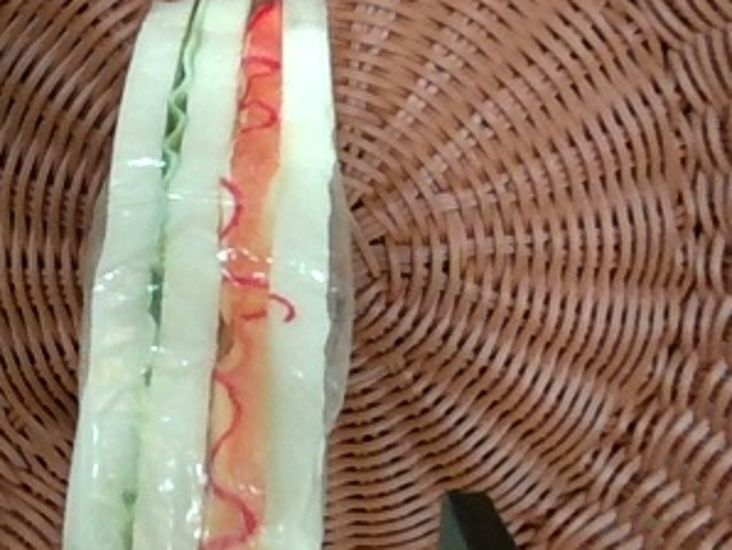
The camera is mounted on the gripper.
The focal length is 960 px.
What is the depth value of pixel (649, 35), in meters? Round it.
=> 0.26 m.
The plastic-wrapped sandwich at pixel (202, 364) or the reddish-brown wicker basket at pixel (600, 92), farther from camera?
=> The reddish-brown wicker basket.
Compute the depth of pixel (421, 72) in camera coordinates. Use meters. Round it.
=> 0.26 m.
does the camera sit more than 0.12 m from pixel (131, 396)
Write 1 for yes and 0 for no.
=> 1
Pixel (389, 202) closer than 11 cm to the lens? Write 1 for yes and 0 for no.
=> 0
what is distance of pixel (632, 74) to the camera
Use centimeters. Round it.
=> 27 cm.
